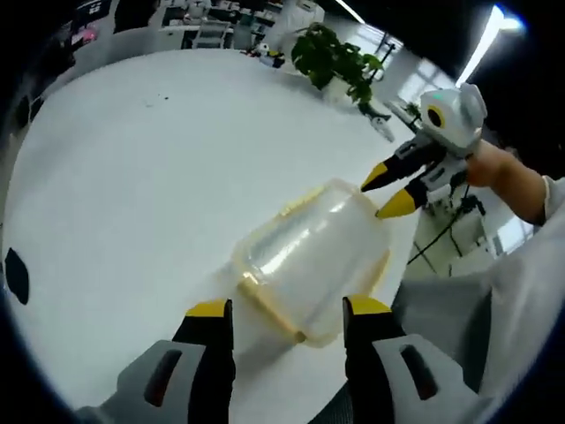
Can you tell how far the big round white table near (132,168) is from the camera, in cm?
19.3cm
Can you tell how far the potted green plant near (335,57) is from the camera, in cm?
45.5cm
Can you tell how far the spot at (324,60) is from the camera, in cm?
47.9cm
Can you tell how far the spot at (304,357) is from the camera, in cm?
16.3cm
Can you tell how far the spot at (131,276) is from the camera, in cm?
13.6cm
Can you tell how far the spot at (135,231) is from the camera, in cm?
16.0cm
